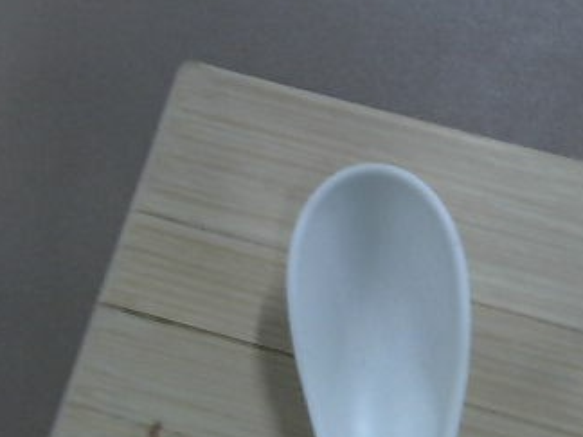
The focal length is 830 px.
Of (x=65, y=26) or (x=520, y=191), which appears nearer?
(x=520, y=191)

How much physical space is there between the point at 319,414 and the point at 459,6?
0.401 feet

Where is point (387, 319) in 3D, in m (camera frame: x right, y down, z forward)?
(0.020, 0.021, 0.172)

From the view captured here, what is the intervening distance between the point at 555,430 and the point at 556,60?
10.1 centimetres

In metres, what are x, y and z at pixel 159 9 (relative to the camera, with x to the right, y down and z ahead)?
(-0.035, -0.056, 0.227)

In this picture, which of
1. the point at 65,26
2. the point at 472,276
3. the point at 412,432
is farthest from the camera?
the point at 65,26

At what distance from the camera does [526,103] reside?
21.9 cm

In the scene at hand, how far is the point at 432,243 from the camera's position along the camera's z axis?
175 mm

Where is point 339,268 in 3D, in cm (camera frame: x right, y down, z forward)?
(1.0, 1.1, 17.5)

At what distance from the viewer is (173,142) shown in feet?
0.64

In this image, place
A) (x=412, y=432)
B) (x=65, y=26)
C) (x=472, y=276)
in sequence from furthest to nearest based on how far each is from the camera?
(x=65, y=26) > (x=472, y=276) > (x=412, y=432)

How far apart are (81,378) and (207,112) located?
6.8 cm

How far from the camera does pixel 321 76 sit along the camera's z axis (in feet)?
0.72

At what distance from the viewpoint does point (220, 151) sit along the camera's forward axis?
19.5 cm

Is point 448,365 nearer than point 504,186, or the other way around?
point 448,365

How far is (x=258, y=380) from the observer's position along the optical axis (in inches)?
6.98

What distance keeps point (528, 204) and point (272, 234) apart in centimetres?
6.0

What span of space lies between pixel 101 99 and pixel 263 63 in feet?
0.14

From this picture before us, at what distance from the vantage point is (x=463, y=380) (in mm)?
165

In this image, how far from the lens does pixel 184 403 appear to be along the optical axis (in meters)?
0.18

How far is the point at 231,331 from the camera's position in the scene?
0.593 ft

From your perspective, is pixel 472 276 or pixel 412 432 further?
pixel 472 276

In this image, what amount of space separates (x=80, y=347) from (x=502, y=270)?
100 mm
